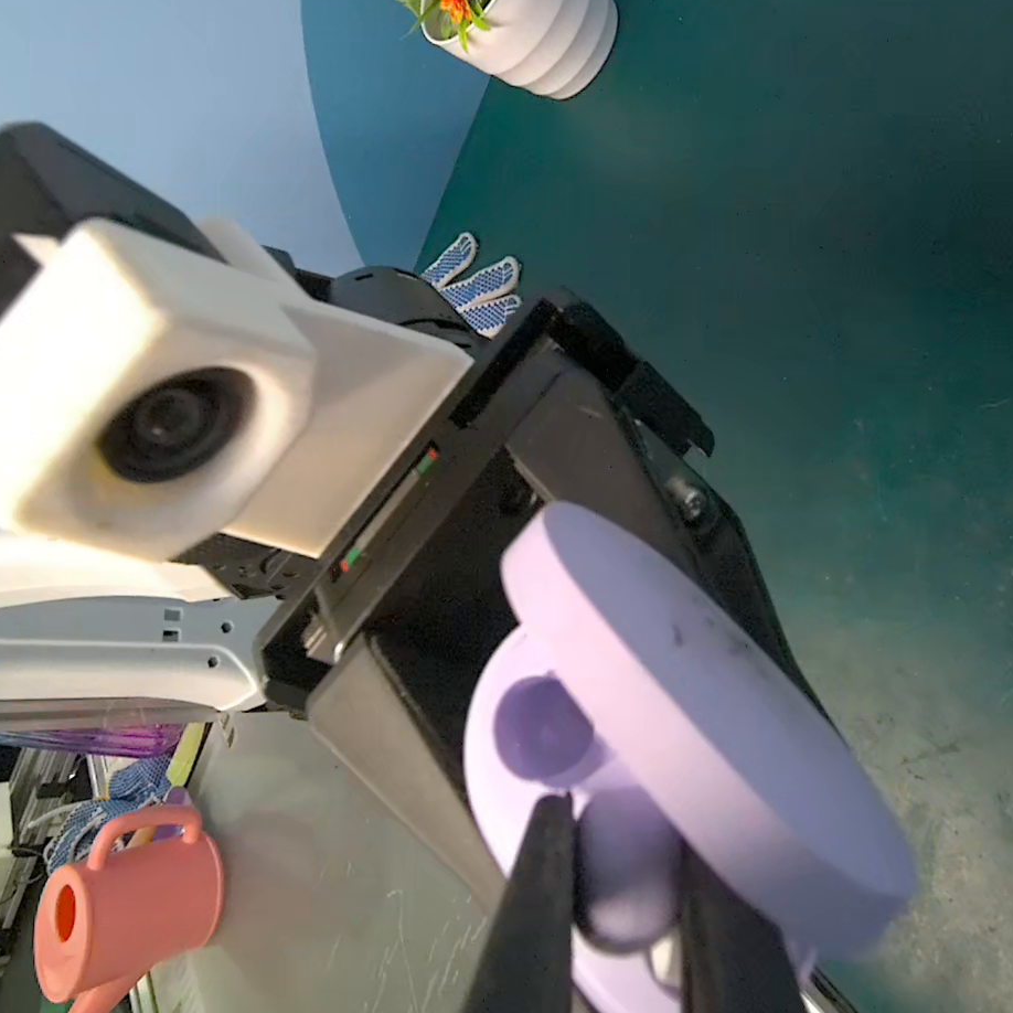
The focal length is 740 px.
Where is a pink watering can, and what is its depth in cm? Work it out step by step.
Pixel: (127, 909)
Opposite edges: (43, 892), (136, 980)
Span in pixels = √((136 - 43)² + (980 - 892)²) = 128 px
Real span ≈ 10.7 cm
Depth = focal length × real span / span in pixels = 740 × 10.7 / 128 = 61.9 cm
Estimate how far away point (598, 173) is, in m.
0.582
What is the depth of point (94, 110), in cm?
59.5
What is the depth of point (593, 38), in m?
0.582
